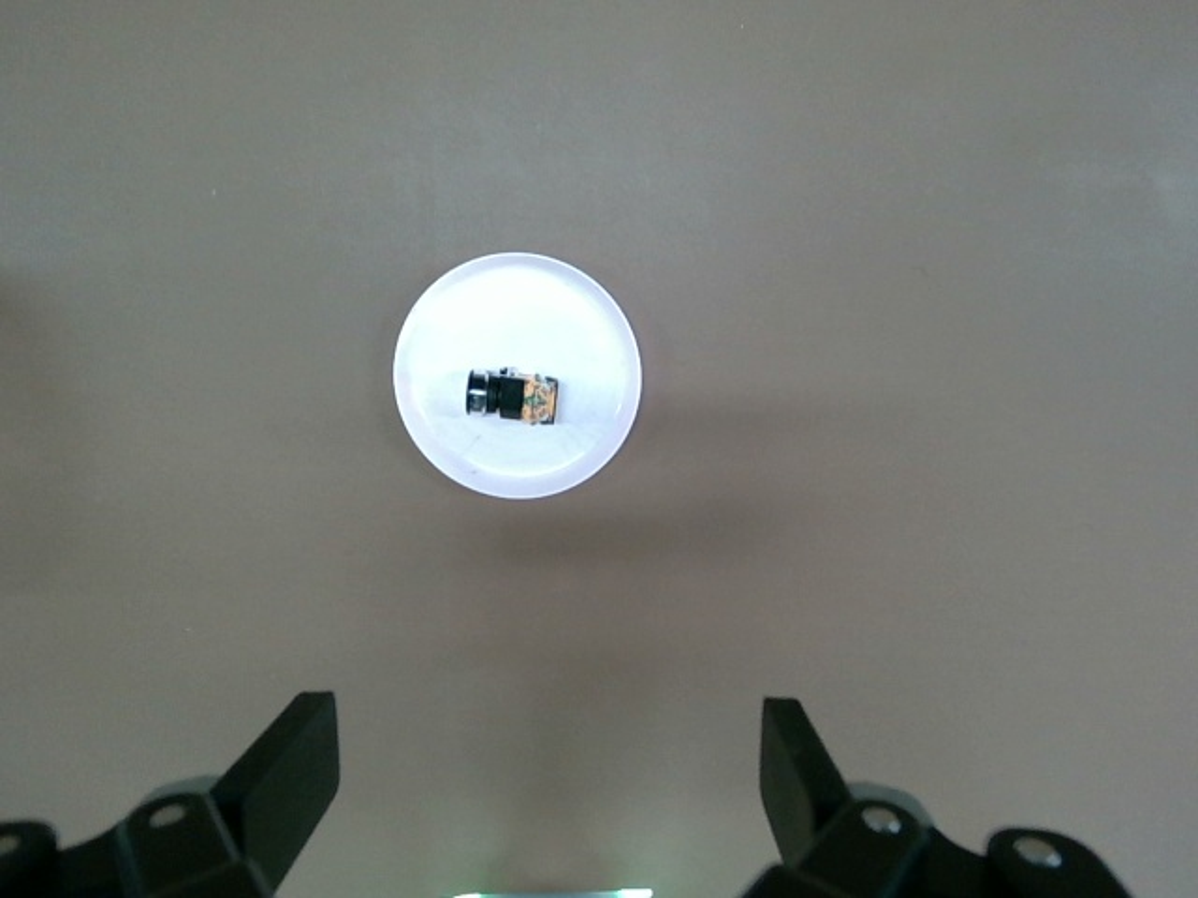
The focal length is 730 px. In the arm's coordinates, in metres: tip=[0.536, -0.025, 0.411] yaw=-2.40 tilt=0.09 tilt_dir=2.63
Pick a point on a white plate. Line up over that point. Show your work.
White plate: pixel (526, 313)
Spot straight below the gripper: (569, 425)
Offset right in the picture ≈ -0.031 m
Offset up in the picture ≈ 0.086 m
Picture right, in the arm's axes = (cos(yaw), sin(yaw)) = (cos(-2.40), sin(-2.40)) = (-0.737, -0.675)
Picture up, in the arm's axes = (-sin(yaw), cos(yaw)) = (0.675, -0.737)
Move = offset right · picture right + offset up · picture up = -0.031 · (-0.737, -0.675) + 0.086 · (0.675, -0.737) = (0.081, -0.042) m
New position = tip + move = (0.536, -0.025) + (0.081, -0.042) = (0.617, -0.067) m
Length of the move = √(0.081² + (-0.042)²) = 0.091 m
Lined up already (within 0.02 m)? 0.091 ≥ 0.02, so no
